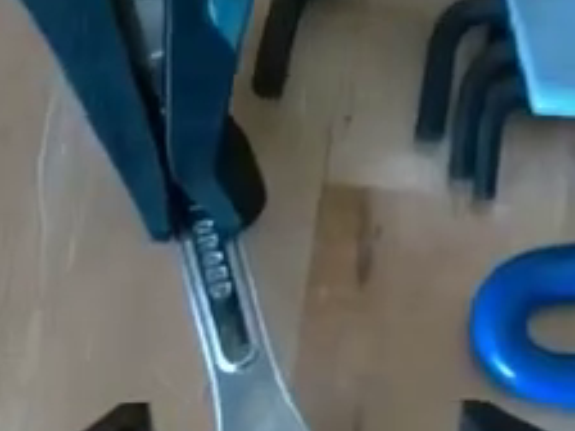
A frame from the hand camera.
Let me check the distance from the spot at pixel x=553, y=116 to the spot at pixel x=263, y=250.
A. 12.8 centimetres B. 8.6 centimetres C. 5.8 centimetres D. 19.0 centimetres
C.
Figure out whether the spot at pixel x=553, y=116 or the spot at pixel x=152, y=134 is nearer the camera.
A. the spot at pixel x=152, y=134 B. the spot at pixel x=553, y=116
A.
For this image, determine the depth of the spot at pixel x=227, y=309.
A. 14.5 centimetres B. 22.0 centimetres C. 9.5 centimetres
A.
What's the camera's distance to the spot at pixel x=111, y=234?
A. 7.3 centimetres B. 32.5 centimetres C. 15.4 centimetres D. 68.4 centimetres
C.
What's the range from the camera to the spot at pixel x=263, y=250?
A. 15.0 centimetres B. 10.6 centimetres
A.
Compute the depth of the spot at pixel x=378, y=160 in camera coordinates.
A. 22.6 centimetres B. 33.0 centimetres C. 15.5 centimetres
C.
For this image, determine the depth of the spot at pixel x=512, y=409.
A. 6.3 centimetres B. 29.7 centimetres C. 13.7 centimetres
C.
